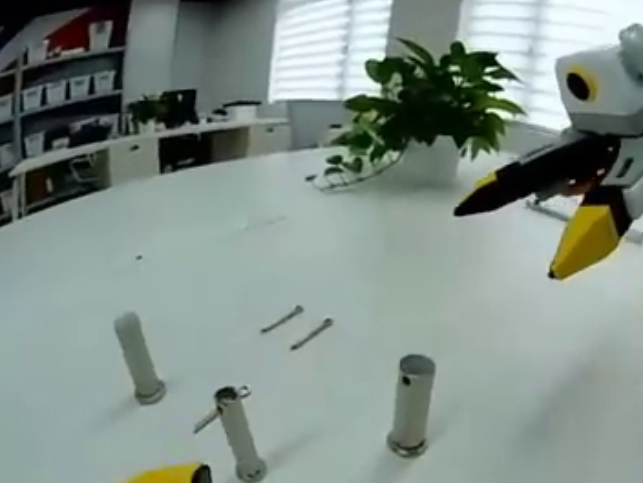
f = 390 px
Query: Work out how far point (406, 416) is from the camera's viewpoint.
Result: 19.7 centimetres
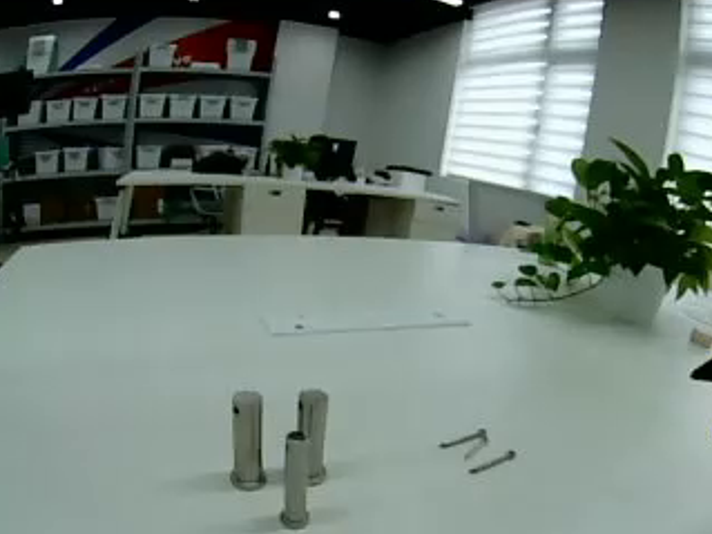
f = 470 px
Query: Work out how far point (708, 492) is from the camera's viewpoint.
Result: 27.5 centimetres
